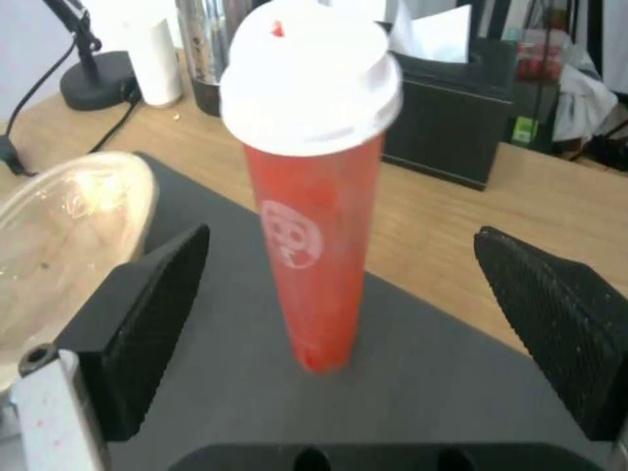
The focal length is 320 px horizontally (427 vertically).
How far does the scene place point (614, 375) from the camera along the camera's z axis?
0.222 ft

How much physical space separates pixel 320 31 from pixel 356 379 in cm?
19.3

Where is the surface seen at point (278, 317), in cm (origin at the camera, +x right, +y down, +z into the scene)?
(-3.3, 5.7, 29.1)

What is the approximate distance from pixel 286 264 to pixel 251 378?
0.111 metres

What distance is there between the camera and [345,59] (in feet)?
0.456

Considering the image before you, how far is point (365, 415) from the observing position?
23.9cm

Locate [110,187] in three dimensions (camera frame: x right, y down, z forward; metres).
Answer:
(-0.214, -0.037, 0.333)

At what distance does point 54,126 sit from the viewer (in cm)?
52.8

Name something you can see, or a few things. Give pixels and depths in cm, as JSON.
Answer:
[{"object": "cup", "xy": [314, 216], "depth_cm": 15.8}]

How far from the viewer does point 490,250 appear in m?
0.110

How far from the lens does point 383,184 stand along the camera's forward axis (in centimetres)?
39.7

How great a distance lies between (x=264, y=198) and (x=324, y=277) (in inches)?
2.00

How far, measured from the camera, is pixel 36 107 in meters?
0.568

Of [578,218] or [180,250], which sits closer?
[180,250]

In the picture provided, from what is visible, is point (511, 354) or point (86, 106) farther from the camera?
point (86, 106)

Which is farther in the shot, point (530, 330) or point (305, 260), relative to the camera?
point (305, 260)

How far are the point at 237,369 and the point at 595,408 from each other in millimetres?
239

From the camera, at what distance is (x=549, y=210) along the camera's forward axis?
358 millimetres
